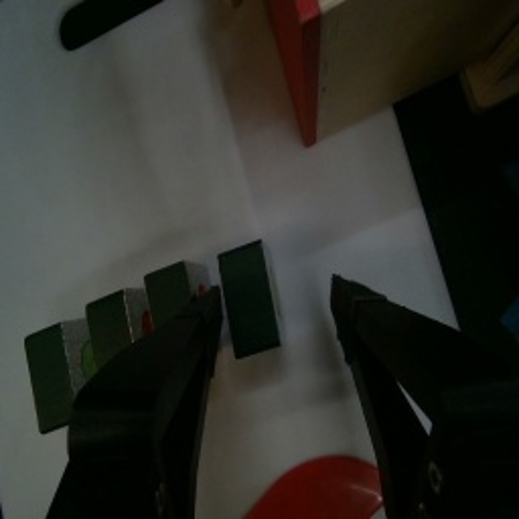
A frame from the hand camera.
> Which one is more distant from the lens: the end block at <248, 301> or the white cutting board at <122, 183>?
The white cutting board is further away.
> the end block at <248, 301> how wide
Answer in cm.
About 1.9 cm, judging by the image.
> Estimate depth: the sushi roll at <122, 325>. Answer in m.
0.136 m from the camera.
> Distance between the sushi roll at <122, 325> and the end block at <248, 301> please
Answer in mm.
My estimate is 56 mm.
